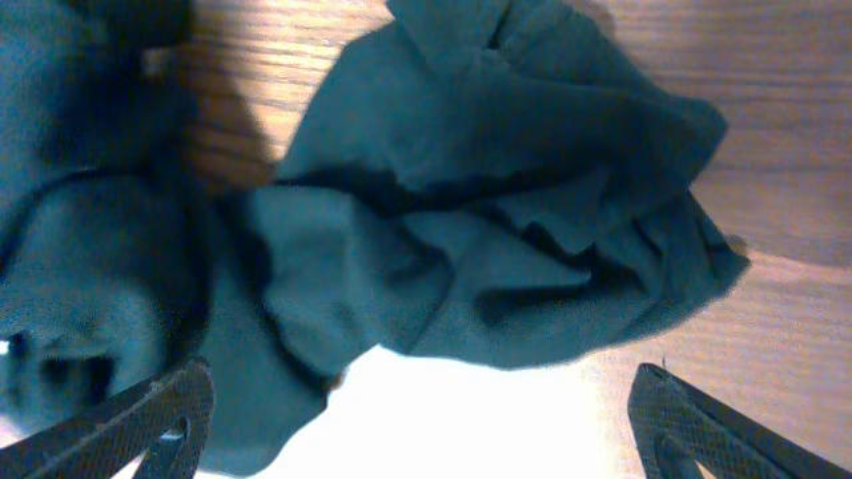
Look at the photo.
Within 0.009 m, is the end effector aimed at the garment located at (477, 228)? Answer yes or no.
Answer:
no
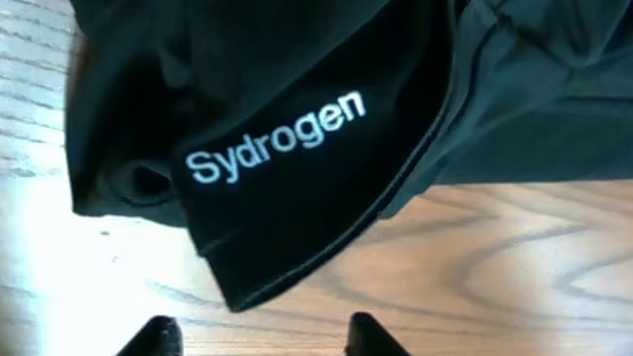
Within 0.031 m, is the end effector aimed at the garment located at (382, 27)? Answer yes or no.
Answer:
no
